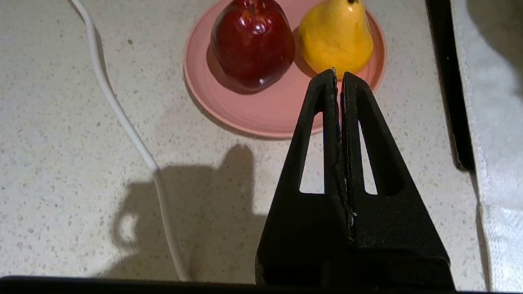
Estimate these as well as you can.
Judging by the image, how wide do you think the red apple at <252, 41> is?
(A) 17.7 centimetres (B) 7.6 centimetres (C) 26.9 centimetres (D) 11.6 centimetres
B
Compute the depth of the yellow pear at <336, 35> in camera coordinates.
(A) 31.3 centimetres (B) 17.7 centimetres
A
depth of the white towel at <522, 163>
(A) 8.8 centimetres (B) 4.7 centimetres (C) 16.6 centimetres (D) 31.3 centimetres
D
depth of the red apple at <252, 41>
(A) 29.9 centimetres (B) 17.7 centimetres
A
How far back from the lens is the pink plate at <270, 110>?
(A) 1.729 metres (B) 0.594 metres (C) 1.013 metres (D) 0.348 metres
D
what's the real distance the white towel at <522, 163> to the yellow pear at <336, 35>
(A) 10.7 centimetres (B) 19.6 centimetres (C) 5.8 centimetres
B
